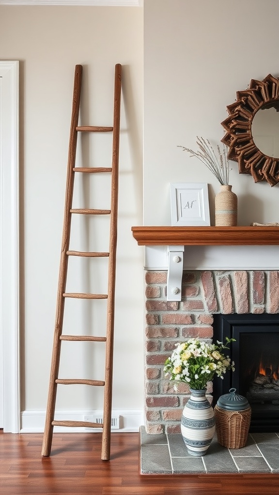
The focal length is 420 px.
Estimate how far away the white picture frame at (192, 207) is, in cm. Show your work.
Edge pixels: (190, 183), (190, 226)
Actual size: about 23.9 cm
Apparent size = 226 - 183 = 43 px
Depth = focal length * actual size / apparent size = 420 * 23.9 / 43 = 233.4 cm
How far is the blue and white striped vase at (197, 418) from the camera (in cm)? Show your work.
Edge pixels: (196, 390), (196, 456)
Actual size: about 34.6 cm
Apparent size = 456 - 390 = 66 px
Depth = focal length * actual size / apparent size = 420 * 34.6 / 66 = 220.2 cm
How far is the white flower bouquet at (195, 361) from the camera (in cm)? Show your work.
Edge pixels: (164, 365), (234, 365)
Actual size: about 36.6 cm
Apparent size = 234 - 164 = 70 px
Depth = focal length * actual size / apparent size = 420 * 36.6 / 70 = 219.6 cm
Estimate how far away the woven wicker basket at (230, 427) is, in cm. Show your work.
Edge pixels: (232, 411), (232, 449)
Actual size: about 20.5 cm
Apparent size = 449 - 411 = 38 px
Depth = focal length * actual size / apparent size = 420 * 20.5 / 38 = 226.6 cm
